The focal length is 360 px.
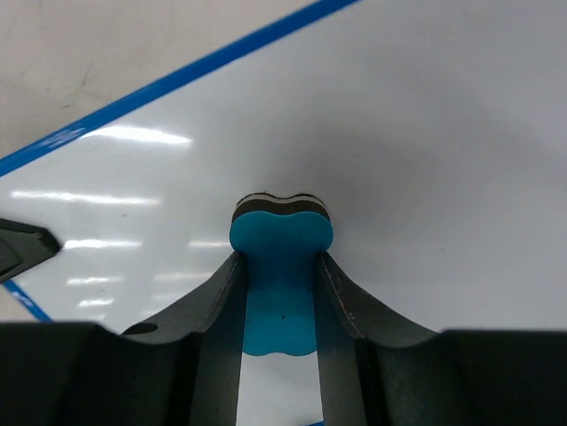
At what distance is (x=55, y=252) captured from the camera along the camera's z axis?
0.154 m

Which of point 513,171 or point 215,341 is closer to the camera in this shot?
point 215,341

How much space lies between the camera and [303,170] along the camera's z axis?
147mm

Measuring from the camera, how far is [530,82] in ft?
0.444

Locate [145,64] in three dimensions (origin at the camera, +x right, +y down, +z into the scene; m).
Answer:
(-0.121, -0.130, 0.319)

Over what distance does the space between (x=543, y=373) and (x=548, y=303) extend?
0.194 metres

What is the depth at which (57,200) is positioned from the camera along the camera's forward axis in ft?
0.483

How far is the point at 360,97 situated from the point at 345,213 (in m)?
0.049

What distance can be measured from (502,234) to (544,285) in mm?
43

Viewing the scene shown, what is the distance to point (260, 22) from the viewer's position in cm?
30.4

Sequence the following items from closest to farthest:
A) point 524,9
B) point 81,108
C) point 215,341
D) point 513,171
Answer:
point 215,341, point 524,9, point 513,171, point 81,108

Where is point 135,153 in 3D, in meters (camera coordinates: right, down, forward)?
(-0.057, -0.023, 0.140)

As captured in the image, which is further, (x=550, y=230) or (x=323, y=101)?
(x=550, y=230)

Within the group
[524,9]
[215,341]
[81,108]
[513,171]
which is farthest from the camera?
[81,108]

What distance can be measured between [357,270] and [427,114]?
0.075 m

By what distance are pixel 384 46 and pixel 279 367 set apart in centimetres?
16.3

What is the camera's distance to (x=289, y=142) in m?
0.142

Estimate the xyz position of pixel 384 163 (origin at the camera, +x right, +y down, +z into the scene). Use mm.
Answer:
(41, -20, 147)

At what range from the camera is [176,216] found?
6.03 inches

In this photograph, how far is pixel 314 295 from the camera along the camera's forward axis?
13.0cm

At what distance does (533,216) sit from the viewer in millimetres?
162

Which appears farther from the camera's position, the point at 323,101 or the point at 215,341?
the point at 323,101

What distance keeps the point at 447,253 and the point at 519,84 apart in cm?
7.5
